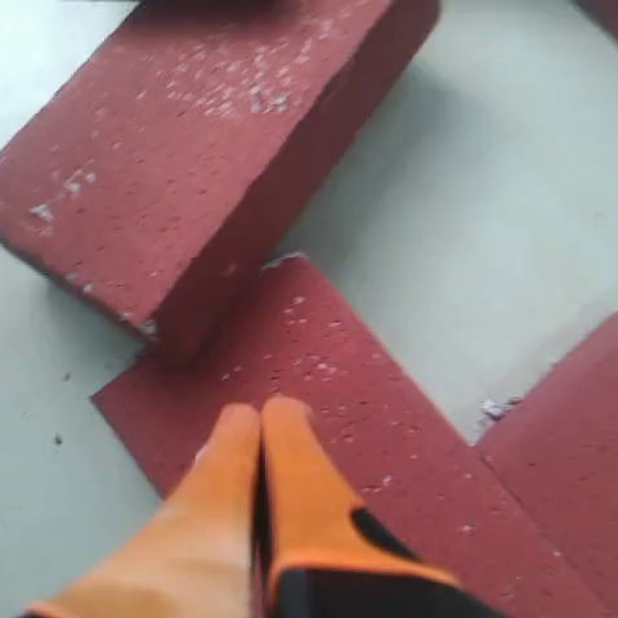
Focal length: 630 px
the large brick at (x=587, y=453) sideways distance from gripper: 14 cm right
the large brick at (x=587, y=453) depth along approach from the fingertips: 13 cm
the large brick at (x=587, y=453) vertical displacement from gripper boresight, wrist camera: 9 cm down
